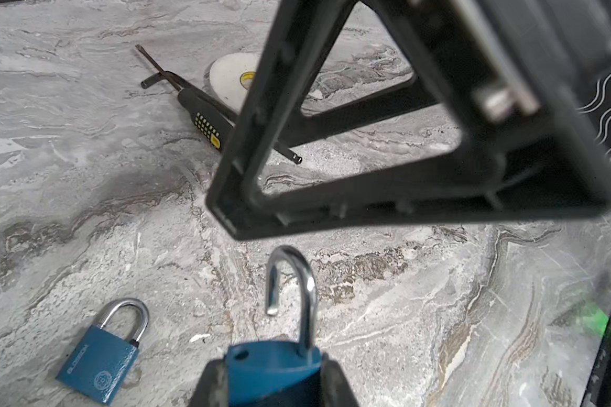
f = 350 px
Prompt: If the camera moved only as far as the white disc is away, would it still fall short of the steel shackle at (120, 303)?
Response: no

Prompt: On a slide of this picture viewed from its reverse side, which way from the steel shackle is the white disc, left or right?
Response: left

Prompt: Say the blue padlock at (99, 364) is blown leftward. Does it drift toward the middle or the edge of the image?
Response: the edge

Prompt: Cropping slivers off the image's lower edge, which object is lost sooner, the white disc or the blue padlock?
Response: the blue padlock

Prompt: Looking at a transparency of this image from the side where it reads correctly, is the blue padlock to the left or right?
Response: left

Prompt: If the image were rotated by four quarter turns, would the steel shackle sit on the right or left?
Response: left

